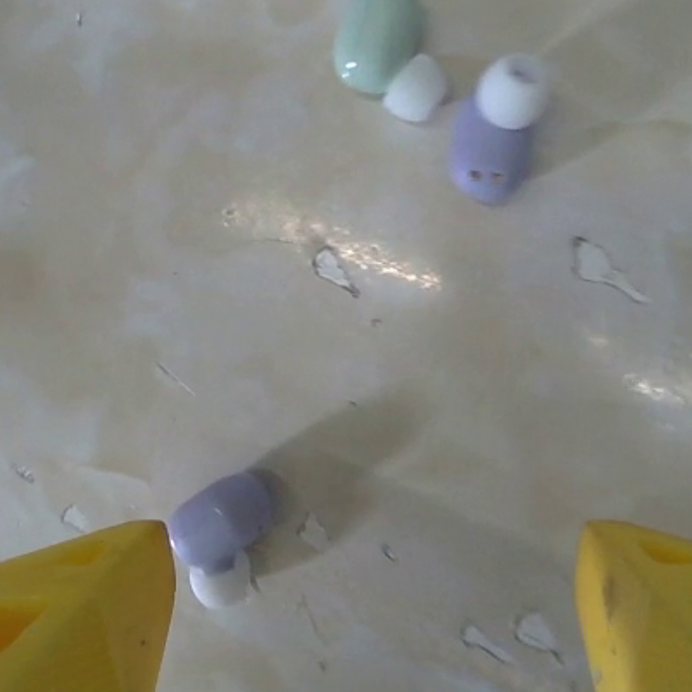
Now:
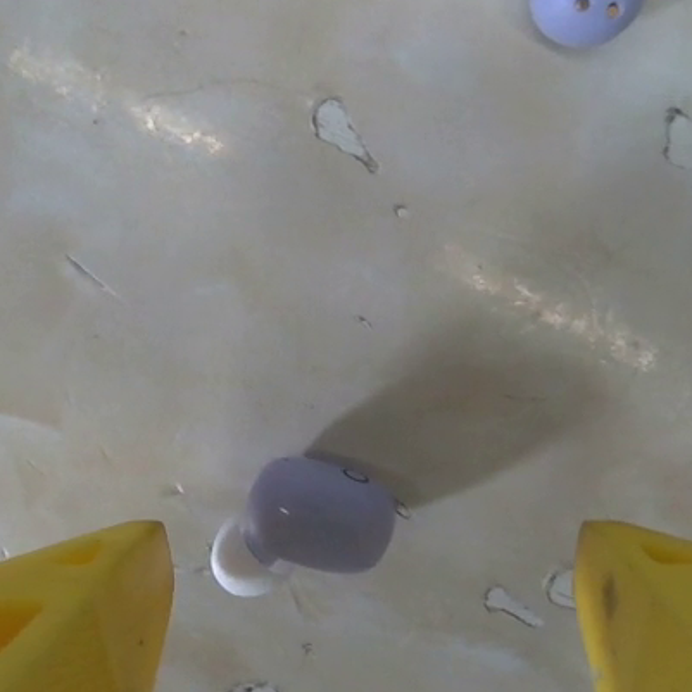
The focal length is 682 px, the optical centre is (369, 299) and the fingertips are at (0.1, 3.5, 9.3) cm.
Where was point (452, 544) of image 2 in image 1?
[432, 585]
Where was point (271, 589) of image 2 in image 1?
[294, 613]
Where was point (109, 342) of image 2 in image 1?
[183, 422]
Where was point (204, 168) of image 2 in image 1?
[243, 300]
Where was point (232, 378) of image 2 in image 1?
[264, 447]
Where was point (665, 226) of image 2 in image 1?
[581, 326]
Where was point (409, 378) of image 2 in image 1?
[390, 448]
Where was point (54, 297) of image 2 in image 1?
[148, 391]
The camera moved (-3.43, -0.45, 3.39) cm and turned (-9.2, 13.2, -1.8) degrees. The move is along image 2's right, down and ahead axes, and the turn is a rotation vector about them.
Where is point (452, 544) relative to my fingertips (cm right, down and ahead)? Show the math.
Same point in image 1: (432, 585)
Lens distortion: small
Corrected for the turn = (432, 585) rotated by (9.2, -13.2, 1.8) degrees = (268, 464)
Shift in x = 268 - 452 = -184 px
Pixels from centre = 268 - 369 = -101 px
Depth = (focal length * move right - pixels from centre * move ahead) / shift = (682 * (-3.43) - (-101) * 3.39) / (-184) = (-2339.26 - (-342.39)) / (-184) = -1996.87 / (-184) = 10.9 cm
Right of the camera = (x - centre x) * depth / focal length = (452 - 369) * 10.9 / 682 = 1.3 cm
Down from the camera = (y - centre y) * depth / focal length = (544 - 299) * 10.9 / 682 = 3.9 cm
Offset = (right, down, depth) - fingertips = (1.3, 3.9, 10.9) - (0.1, 3.5, 9.3) = (1.2, 0.4, 1.6) cm
Between the fingers? maybe
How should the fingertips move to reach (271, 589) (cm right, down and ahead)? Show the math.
Same point in image 1: (294, 613)
Lens distortion: small
Corrected for the turn = (294, 613) rotated by (9.2, -13.2, 1.8) degrees = (129, 496)
Shift in x = 129 - 271 = -142 px
Pixels from centre = 129 - 369 = -240 px
Depth = (focal length * move right - pixels from centre * move ahead) / shift = (682 * (-3.43) - (-240) * 3.39) / (-142) = (-2339.26 - (-813.6)) / (-142) = -1525.66 / (-142) = 10.7 cm
Right of the camera = (x - centre x) * depth / focal length = (271 - 369) * 10.7 / 682 = -1.5 cm
Down from the camera = (y - centre y) * depth / focal length = (589 - 299) * 10.7 / 682 = 4.5 cm
Offset = (right, down, depth) - fingertips = (-1.5, 4.5, 10.7) - (0.1, 3.5, 9.3) = (-1.6, 1.0, 1.4) cm
Between the fingers? maybe
